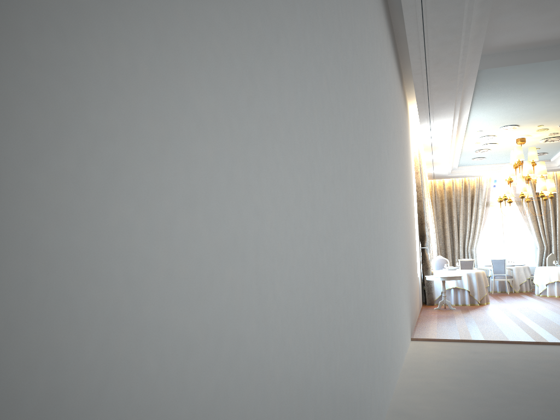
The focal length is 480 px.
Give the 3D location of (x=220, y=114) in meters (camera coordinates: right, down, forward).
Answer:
(-0.14, -0.23, 1.15)

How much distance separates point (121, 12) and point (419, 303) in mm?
10587

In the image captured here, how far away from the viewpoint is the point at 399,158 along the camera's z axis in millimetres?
6953

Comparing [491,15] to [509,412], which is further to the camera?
[491,15]

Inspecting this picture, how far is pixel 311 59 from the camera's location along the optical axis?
2.07 meters

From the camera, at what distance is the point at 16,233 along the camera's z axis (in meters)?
0.57

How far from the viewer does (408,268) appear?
7.57 meters

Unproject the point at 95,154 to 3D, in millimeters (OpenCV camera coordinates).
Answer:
(-272, -82, 715)

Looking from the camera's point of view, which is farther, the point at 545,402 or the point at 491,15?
the point at 491,15

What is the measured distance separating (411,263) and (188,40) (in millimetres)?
8016

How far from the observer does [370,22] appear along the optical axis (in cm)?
428

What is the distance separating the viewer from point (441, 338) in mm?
7271

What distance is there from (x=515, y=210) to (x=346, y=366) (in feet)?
78.1

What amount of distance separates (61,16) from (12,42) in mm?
104

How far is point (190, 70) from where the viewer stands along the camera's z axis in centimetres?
101

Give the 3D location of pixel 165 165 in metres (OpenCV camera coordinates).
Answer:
(-0.21, -0.08, 0.90)

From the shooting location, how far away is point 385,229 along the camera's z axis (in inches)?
182

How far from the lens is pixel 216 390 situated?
3.44ft

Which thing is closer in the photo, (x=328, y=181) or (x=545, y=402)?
(x=328, y=181)

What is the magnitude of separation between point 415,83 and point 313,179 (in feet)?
21.9

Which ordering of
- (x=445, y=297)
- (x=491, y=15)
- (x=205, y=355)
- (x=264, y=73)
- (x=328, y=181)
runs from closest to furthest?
1. (x=205, y=355)
2. (x=264, y=73)
3. (x=328, y=181)
4. (x=491, y=15)
5. (x=445, y=297)

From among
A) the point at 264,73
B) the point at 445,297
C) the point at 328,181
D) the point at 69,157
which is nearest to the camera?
the point at 69,157

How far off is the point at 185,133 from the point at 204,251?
25 cm
